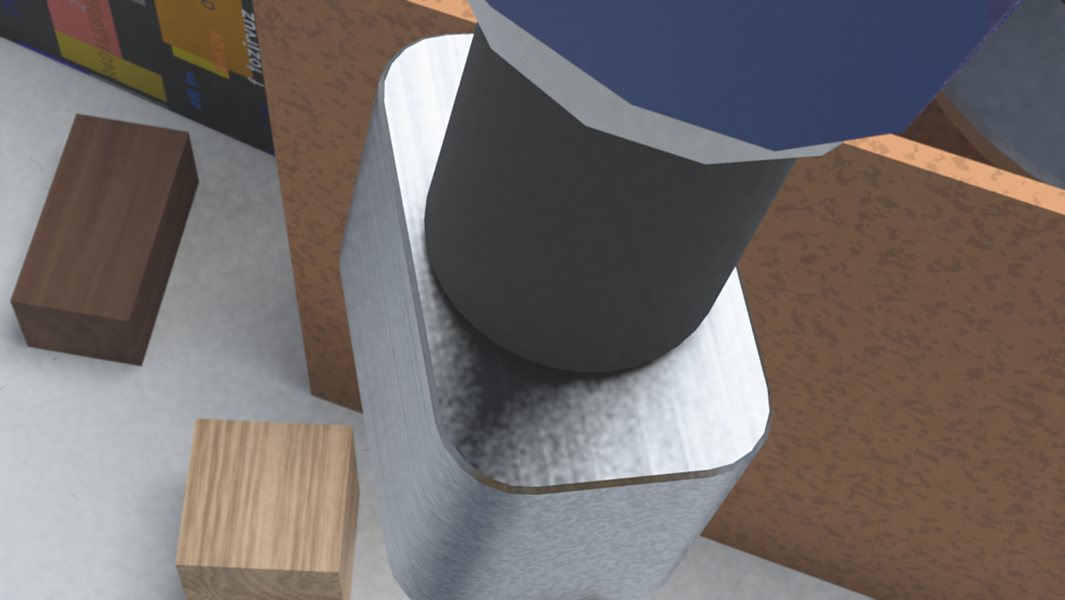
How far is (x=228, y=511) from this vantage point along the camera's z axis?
589 mm

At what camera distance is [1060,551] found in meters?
0.561

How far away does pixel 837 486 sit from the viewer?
1.897ft

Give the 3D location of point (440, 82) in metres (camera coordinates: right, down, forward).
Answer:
(-0.015, -0.036, 0.344)

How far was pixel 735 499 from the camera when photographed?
60.9cm

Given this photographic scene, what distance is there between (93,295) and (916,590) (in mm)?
265

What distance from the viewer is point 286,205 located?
562mm

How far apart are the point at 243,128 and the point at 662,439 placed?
40.3 centimetres

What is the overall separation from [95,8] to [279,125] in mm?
177

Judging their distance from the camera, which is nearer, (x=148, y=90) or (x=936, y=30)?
(x=936, y=30)

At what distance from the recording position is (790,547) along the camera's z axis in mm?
622

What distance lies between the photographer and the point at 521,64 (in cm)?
25.0

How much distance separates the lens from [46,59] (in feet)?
2.371

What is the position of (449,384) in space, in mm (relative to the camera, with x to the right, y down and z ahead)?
(-13, 13, 318)

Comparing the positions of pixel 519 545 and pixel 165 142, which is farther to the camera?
pixel 165 142

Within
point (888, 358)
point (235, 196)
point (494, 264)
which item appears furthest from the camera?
point (235, 196)

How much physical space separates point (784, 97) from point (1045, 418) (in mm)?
327
